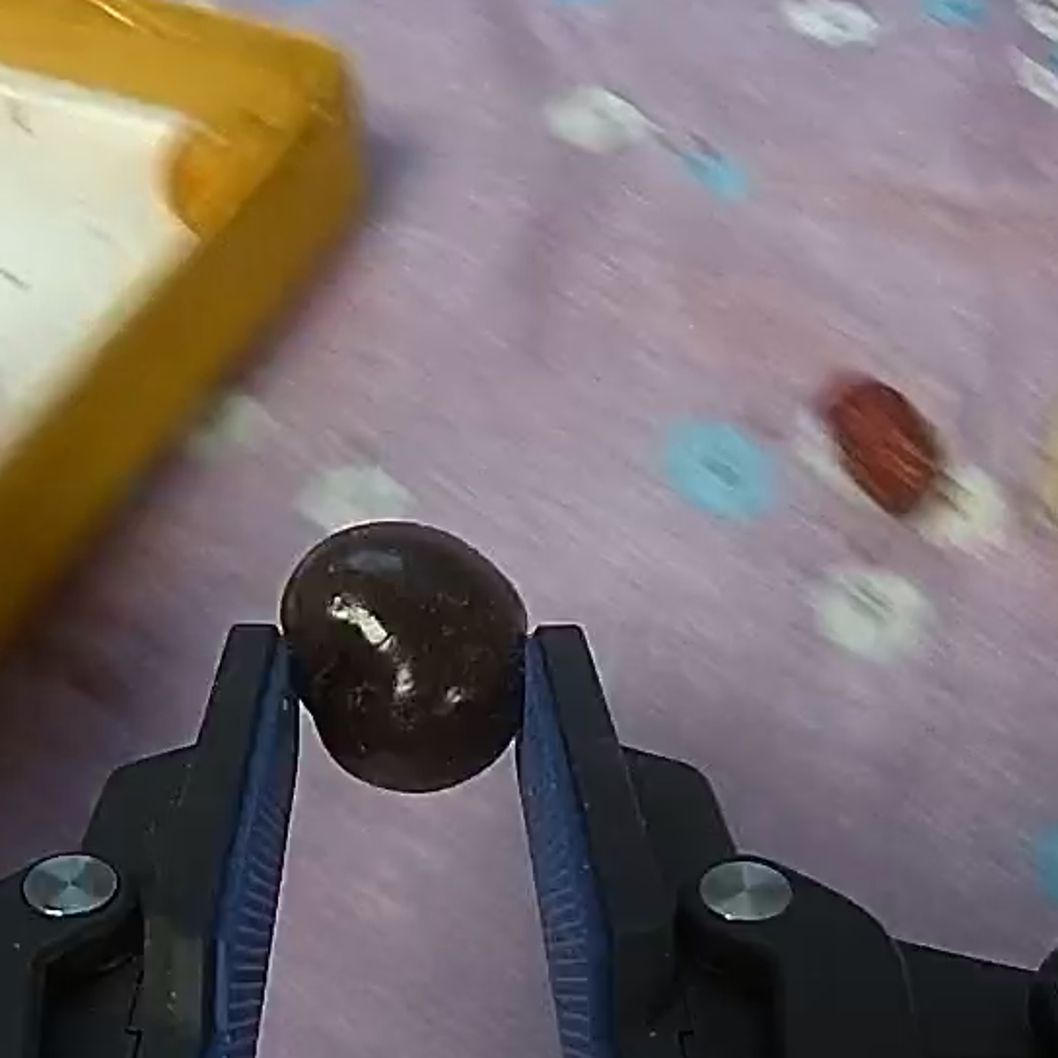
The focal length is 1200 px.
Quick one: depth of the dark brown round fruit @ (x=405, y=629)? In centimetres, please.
11 cm
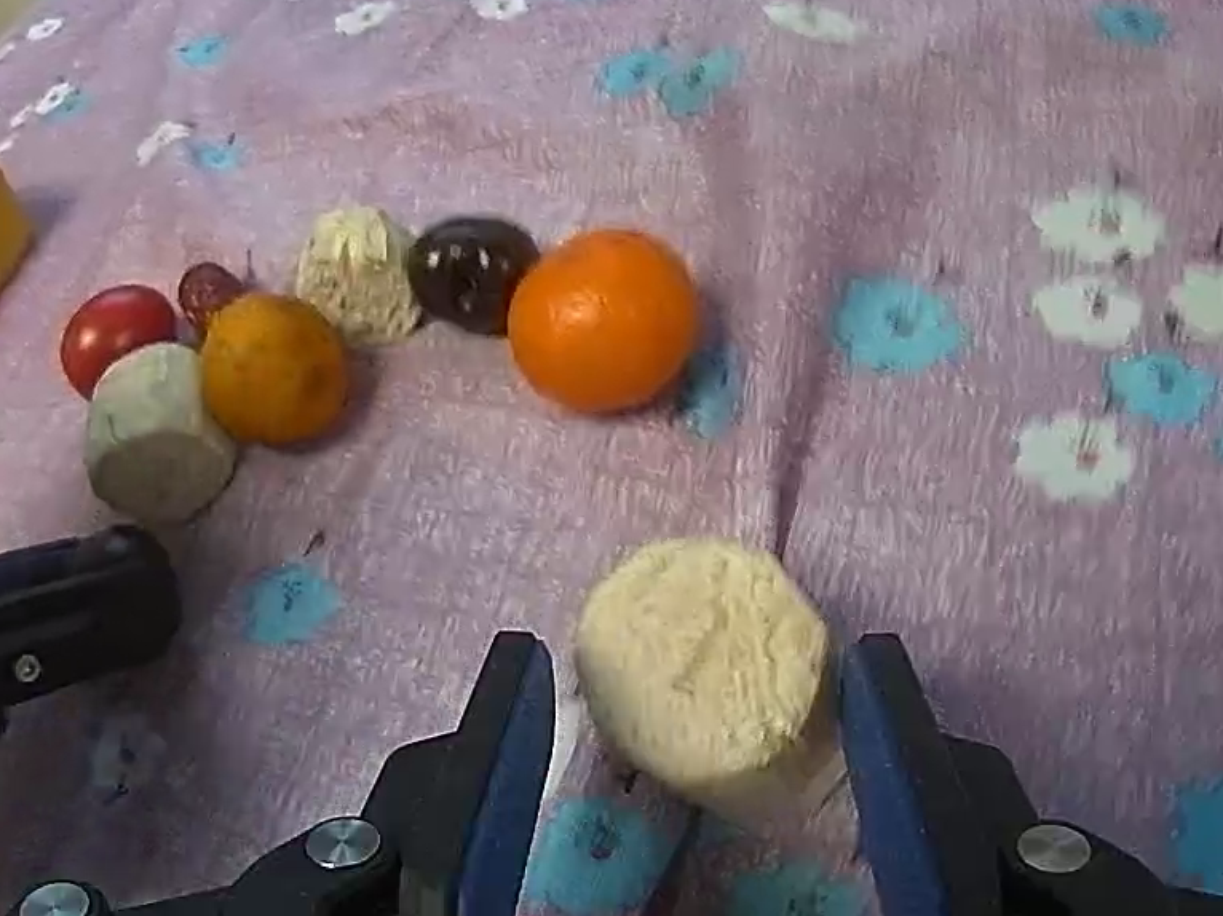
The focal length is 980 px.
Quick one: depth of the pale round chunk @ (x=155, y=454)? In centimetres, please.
18 cm
